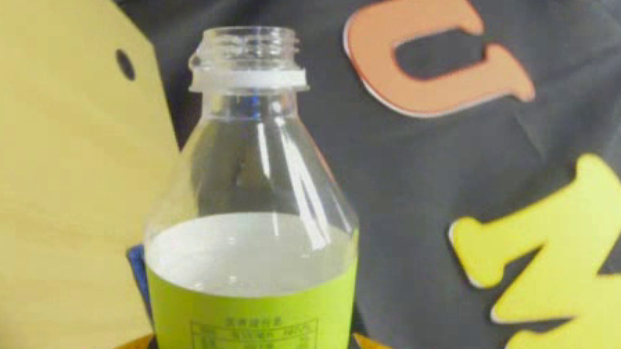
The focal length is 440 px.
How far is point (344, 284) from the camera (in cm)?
10.6
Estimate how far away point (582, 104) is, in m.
0.606
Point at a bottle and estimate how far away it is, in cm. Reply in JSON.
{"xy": [250, 237], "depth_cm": 9.9}
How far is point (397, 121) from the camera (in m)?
0.662
